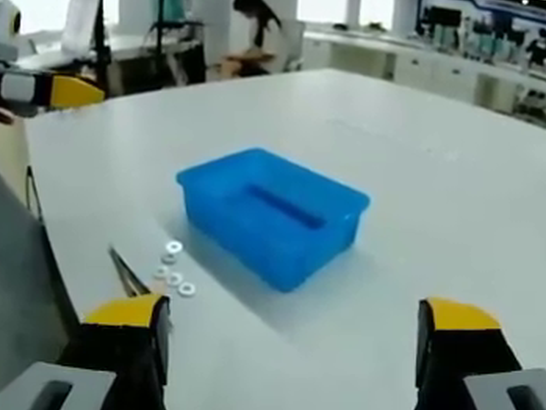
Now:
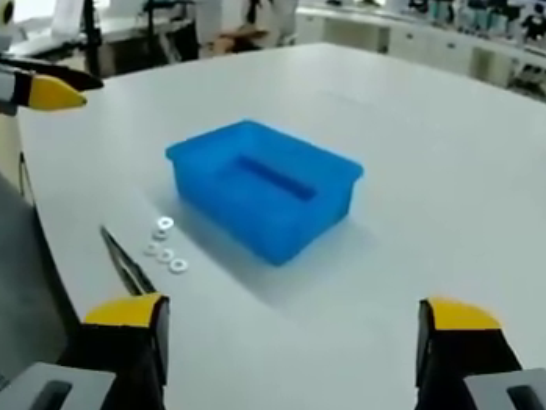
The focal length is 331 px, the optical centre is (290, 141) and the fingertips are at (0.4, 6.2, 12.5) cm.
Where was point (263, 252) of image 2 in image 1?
[271, 279]
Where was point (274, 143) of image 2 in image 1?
[283, 171]
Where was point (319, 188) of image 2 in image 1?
[328, 217]
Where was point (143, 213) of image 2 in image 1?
[152, 236]
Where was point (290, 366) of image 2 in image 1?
[295, 389]
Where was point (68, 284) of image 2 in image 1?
[73, 298]
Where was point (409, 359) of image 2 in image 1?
[408, 366]
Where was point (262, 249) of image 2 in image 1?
[269, 275]
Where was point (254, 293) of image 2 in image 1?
[262, 318]
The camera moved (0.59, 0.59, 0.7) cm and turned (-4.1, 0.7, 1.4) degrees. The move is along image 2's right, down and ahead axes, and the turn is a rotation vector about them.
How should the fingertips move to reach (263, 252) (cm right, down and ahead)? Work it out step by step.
Same point in image 1: (271, 279)
Lens distortion: small
Corrected for the turn = (271, 279) rotated by (4.1, -0.7, -1.4) degrees = (271, 253)
Shift in x = 271 - 263 = 8 px, too small to triangulate
Depth ≈ 26.4 cm
Right of the camera ≈ -2.2 cm
Down from the camera ≈ 9.3 cm
Offset = (right, down, depth) - fingertips = (-2.2, 9.3, 26.4) - (0.4, 6.2, 12.5) = (-2.6, 3.1, 13.9) cm
Between the fingers? no
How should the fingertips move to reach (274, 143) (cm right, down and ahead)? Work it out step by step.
Same point in image 1: (283, 171)
Lens distortion: small
Corrected for the turn = (283, 171) rotated by (4.1, -0.7, -1.4) degrees = (279, 147)
Shift in x = 279 - 274 = 5 px, too small to triangulate
Depth ≈ 37.5 cm
Right of the camera = (x - centre x) · depth / focal length = (274 - 290) · 37.5 / 331 = -1.8 cm
Down from the camera = (y - centre y) · depth / focal length = (143 - 141) · 37.5 / 331 = 0.2 cm
Offset = (right, down, depth) - fingertips = (-1.8, 0.2, 37.5) - (0.4, 6.2, 12.5) = (-2.2, -6.0, 25.0) cm
Between the fingers? no
